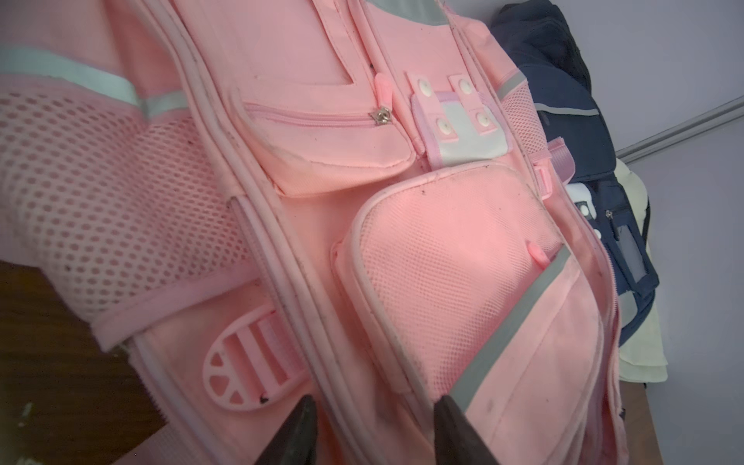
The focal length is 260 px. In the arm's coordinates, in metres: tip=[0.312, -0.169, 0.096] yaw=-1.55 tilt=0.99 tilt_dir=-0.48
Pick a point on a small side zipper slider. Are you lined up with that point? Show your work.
Small side zipper slider: at (381, 115)
Where the gripper would land, going straight down: (369, 383)
Error right in the picture ≈ 0.015 m
Error up in the picture ≈ 0.133 m
Picture right, in the arm's axes = (cos(yaw), sin(yaw)) = (cos(-1.55), sin(-1.55)) = (0.021, -1.000)
Picture up, in the arm's axes = (-sin(yaw), cos(yaw)) = (1.000, 0.021)
Move = error right × picture right + error up × picture up = 0.015 × (0.021, -1.000) + 0.133 × (1.000, 0.021) = (0.133, -0.012) m
New position = tip + move = (0.312, -0.169) + (0.133, -0.012) = (0.445, -0.181) m
Distance to move = √(0.133² + (-0.012)²) = 0.134 m
Lined up (within 0.02 m)? 0.134 ≥ 0.02, so no
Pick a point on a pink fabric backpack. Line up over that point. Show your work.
Pink fabric backpack: at (259, 168)
Where the gripper would land, going straight down: (369, 383)
Error right in the picture ≈ -0.046 m
Error up in the picture ≈ 0.073 m
Picture right, in the arm's axes = (cos(yaw), sin(yaw)) = (cos(-1.55), sin(-1.55)) = (0.021, -1.000)
Picture up, in the arm's axes = (-sin(yaw), cos(yaw)) = (1.000, 0.021)
Move = error right × picture right + error up × picture up = -0.046 × (0.021, -1.000) + 0.073 × (1.000, 0.021) = (0.072, 0.048) m
New position = tip + move = (0.312, -0.169) + (0.072, 0.048) = (0.384, -0.121) m
Distance to move = √(0.072² + 0.048²) = 0.087 m
Already lined up (within 0.02 m)? 0.087 ≥ 0.02, so no
